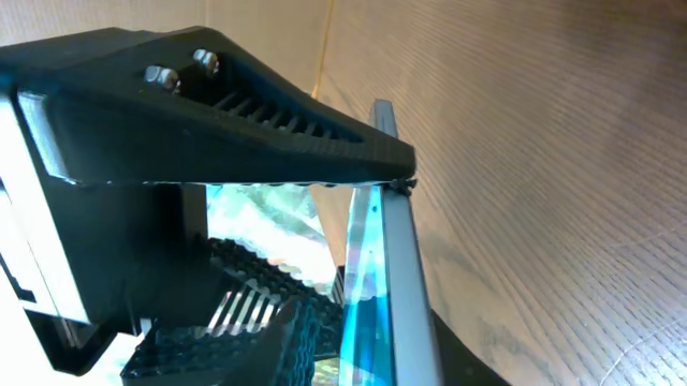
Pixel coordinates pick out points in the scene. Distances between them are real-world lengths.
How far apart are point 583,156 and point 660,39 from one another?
0.06m

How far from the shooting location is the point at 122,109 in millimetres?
62

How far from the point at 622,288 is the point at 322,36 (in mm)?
636

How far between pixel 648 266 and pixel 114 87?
21.0 cm

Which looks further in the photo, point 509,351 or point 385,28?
point 385,28

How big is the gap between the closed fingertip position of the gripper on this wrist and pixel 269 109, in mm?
61

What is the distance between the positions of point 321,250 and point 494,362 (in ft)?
2.61

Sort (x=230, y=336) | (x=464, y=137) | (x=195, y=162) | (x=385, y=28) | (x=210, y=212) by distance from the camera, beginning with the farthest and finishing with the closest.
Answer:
(x=210, y=212) > (x=385, y=28) > (x=464, y=137) > (x=230, y=336) > (x=195, y=162)

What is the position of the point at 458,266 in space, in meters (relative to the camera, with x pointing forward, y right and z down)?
(0.285, 0.097, 0.062)

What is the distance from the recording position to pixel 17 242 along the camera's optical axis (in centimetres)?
7.5

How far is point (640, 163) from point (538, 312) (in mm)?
103

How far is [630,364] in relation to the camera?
163mm

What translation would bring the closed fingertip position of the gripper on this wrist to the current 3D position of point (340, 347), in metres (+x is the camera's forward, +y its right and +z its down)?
(0.027, 0.000, 0.020)

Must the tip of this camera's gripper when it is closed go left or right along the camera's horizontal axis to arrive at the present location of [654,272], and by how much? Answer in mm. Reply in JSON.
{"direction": "right", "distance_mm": 140}

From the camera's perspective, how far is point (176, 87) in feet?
0.25

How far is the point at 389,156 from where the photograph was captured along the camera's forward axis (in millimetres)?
86

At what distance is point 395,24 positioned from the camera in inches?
15.58

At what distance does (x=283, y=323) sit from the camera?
8.0 centimetres

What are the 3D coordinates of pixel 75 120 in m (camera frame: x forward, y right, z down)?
(0.060, -0.046, -0.012)

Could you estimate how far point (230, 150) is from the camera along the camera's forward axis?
2.73 inches

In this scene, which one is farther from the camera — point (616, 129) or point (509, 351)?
point (509, 351)

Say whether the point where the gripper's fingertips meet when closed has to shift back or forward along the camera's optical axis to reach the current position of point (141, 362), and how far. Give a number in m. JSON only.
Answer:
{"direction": "forward", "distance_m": 0.018}

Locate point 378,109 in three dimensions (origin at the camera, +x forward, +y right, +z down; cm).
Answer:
(12.7, 1.4, -3.0)

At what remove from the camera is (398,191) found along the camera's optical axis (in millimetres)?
85

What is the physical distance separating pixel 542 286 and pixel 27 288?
237 mm

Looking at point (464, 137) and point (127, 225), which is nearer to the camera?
point (127, 225)

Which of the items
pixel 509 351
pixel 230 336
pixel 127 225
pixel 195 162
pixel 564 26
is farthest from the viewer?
pixel 509 351
